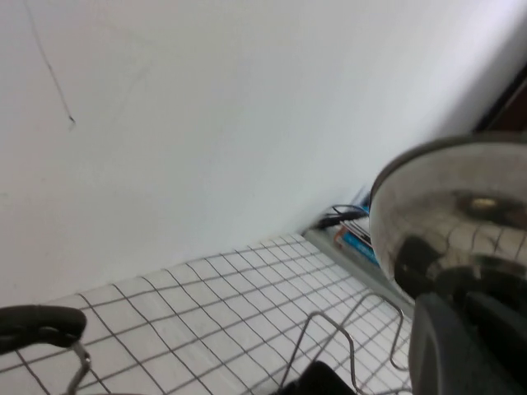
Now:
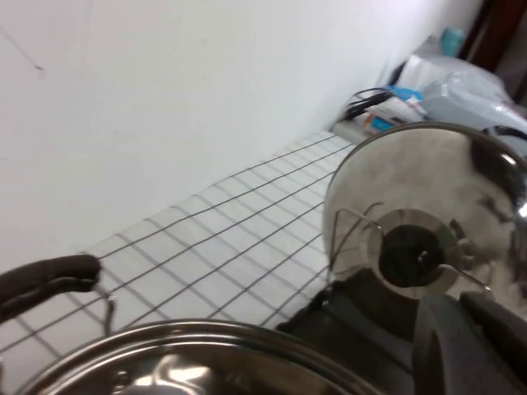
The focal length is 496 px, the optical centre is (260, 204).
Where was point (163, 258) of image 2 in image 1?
[119, 328]
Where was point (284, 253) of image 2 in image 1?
[241, 346]
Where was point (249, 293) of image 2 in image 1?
[200, 382]
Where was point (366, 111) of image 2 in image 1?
[339, 224]
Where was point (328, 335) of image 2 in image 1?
out of view
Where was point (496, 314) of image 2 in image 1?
on the gripper
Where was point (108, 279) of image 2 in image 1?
hidden
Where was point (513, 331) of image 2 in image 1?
on the gripper
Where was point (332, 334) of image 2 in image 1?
out of view
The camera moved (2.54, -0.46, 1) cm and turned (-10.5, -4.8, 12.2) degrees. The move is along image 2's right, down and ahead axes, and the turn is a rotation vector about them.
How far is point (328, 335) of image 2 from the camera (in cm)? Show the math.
In image 1: out of view, so can't triangulate
Depth: about 51.6 cm
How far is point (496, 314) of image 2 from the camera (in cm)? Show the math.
In image 1: it moves with the camera, so can't triangulate
Depth: about 9.8 cm
